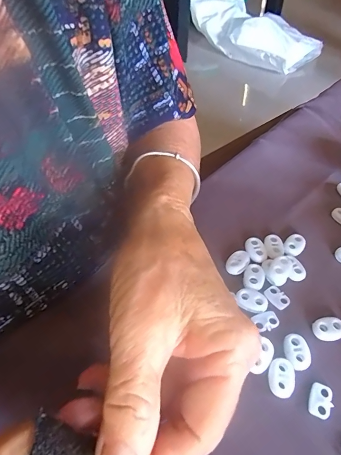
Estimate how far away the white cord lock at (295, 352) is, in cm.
21.8
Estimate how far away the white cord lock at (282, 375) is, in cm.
20.6
